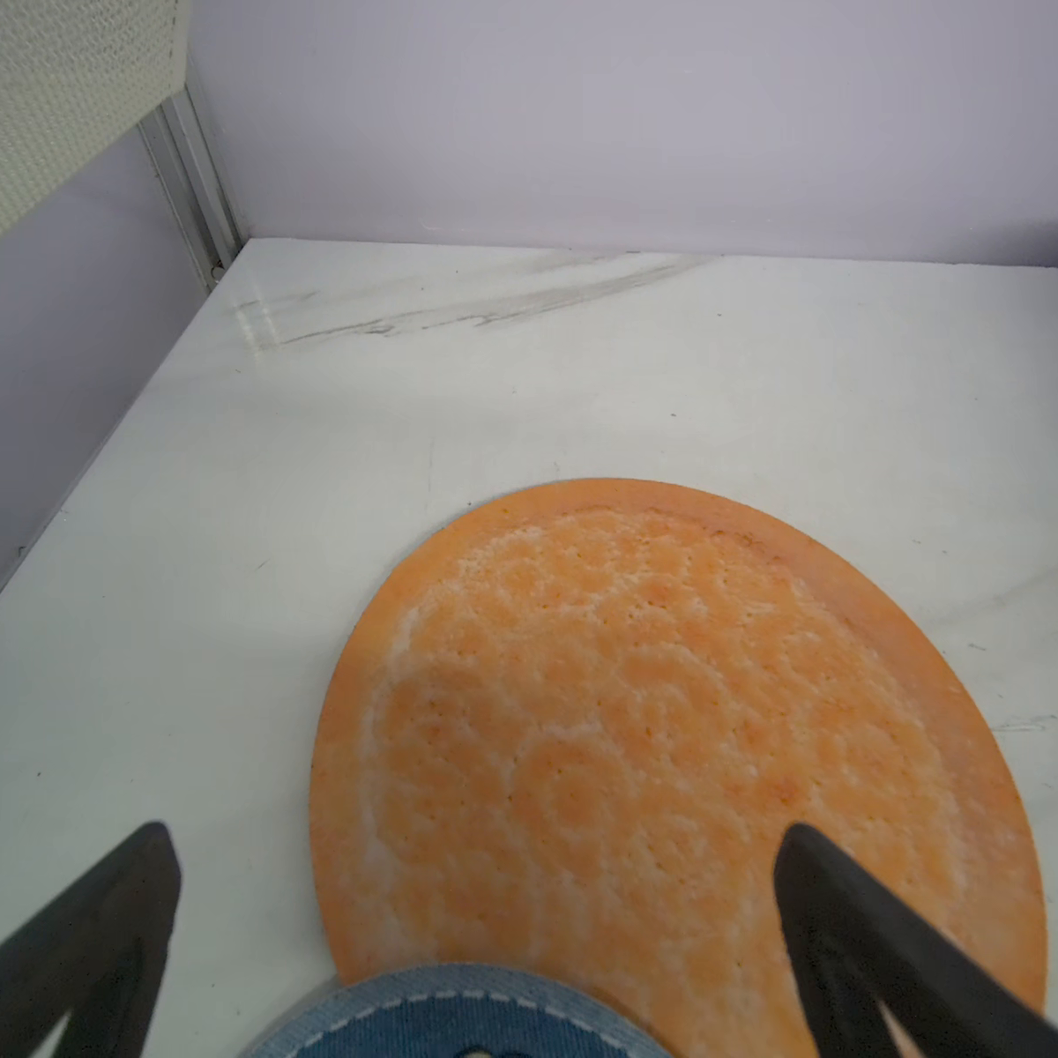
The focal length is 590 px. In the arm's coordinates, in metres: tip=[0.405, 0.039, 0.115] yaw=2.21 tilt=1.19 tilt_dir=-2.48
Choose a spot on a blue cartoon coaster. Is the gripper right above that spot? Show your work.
Blue cartoon coaster: at (459, 1008)
Where the gripper would land: (505, 946)
Error right in the picture ≈ -0.012 m
Error up in the picture ≈ -0.013 m
Picture right, in the arm's axes = (cos(yaw), sin(yaw)) = (cos(2.21), sin(2.21)) = (-0.597, 0.803)
Picture up, in the arm's axes = (-sin(yaw), cos(yaw)) = (-0.803, -0.597)
Move = error right × picture right + error up × picture up = -0.012 × (-0.597, 0.803) + (-0.013) × (-0.803, -0.597) = (0.018, -0.002) m
New position = tip + move = (0.405, 0.039) + (0.018, -0.002) = (0.423, 0.037) m
Length of the move = √(0.018² + (-0.002)²) = 0.018 m
Lined up (within 0.02 m)? 0.018 < 0.02, so yes
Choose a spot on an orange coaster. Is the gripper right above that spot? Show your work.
Orange coaster: at (630, 681)
Where the gripper would land: (505, 946)
Error right in the picture ≈ 0.043 m
Error up in the picture ≈ 0.070 m
Picture right, in the arm's axes = (cos(yaw), sin(yaw)) = (cos(2.21), sin(2.21)) = (-0.597, 0.803)
Picture up, in the arm's axes = (-sin(yaw), cos(yaw)) = (-0.803, -0.597)
Move = error right × picture right + error up × picture up = 0.043 × (-0.597, 0.803) + 0.070 × (-0.803, -0.597) = (-0.082, -0.007) m
New position = tip + move = (0.405, 0.039) + (-0.082, -0.007) = (0.323, 0.032) m
Length of the move = √((-0.082)² + (-0.007)²) = 0.082 m
Lined up (within 0.02 m)? 0.082 ≥ 0.02, so no
